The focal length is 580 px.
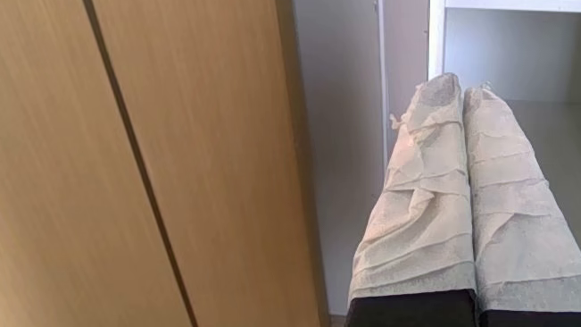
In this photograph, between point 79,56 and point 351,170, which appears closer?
point 79,56

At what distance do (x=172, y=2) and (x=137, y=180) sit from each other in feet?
0.61

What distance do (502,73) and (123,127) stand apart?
2.986ft

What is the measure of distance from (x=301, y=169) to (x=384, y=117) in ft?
0.53

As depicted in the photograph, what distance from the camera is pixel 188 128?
523 mm

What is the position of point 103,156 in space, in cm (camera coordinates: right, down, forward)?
(-16.3, -0.7, 56.0)

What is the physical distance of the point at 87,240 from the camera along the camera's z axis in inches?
25.05

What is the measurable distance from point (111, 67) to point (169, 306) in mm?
308

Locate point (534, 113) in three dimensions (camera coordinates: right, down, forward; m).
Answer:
(0.532, -0.109, 1.197)

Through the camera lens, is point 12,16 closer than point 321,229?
Yes

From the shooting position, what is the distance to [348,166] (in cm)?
72.0

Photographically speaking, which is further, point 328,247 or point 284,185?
point 328,247

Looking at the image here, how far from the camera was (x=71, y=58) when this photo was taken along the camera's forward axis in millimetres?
499

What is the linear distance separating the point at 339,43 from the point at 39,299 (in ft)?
1.45

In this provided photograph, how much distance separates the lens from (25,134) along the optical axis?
0.56m

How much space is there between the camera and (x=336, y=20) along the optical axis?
0.59 meters

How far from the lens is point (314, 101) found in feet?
2.17

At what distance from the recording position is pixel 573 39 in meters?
1.10

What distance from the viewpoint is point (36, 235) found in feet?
2.12

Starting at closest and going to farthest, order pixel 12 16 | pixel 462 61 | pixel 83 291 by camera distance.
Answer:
1. pixel 12 16
2. pixel 83 291
3. pixel 462 61

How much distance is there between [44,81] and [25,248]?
0.22m

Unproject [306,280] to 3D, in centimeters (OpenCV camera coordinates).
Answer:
(2.0, 12.4, 63.2)

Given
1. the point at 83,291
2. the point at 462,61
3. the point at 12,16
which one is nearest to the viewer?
the point at 12,16
